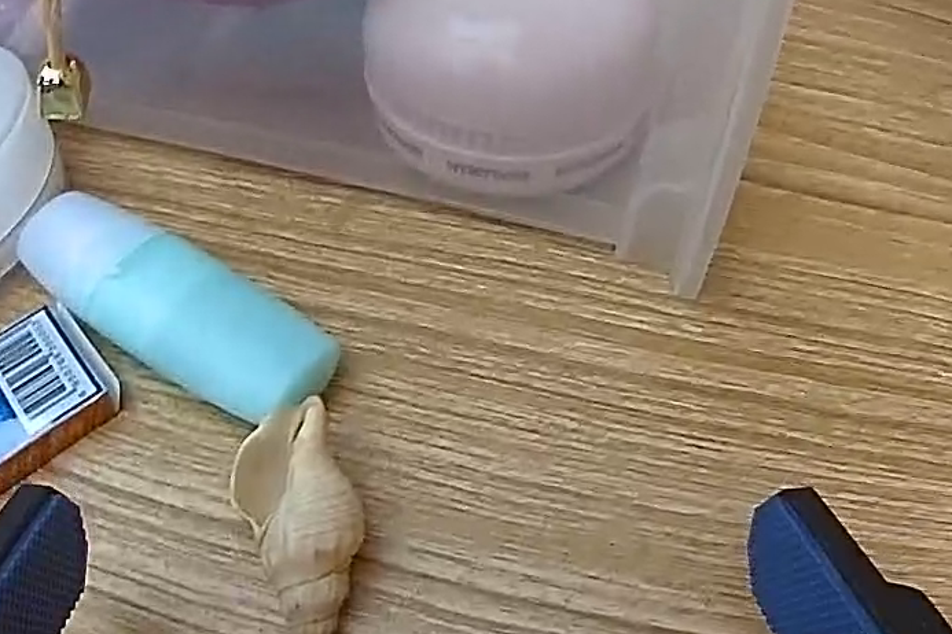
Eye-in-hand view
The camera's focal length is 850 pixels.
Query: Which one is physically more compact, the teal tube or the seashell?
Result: seashell
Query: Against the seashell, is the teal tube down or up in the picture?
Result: up
